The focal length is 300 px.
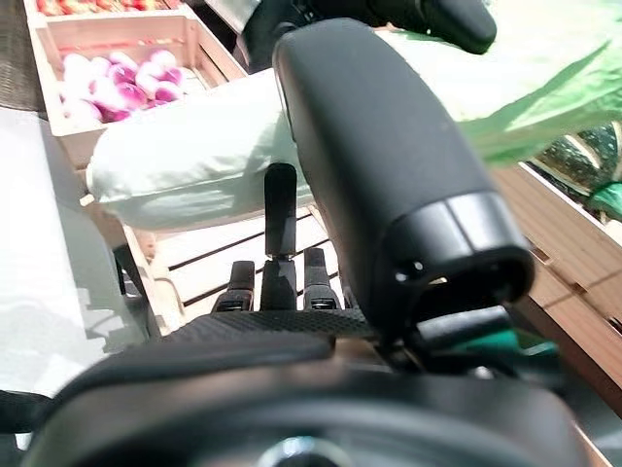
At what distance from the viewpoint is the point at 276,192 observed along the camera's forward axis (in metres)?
0.118

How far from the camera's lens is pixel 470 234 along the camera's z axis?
5.0 centimetres

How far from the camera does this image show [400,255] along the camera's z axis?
52mm

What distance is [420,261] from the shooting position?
0.165 feet

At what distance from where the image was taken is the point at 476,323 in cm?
5.5

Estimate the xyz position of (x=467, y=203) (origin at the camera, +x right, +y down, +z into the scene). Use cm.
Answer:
(2.8, -0.4, 5.2)

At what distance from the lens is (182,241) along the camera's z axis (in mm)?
417

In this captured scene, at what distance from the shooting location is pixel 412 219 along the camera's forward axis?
52mm

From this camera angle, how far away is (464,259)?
0.049 meters

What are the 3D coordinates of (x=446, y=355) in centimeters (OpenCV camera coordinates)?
(2.5, 2.4, 5.4)

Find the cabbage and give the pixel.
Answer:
(194, 156)
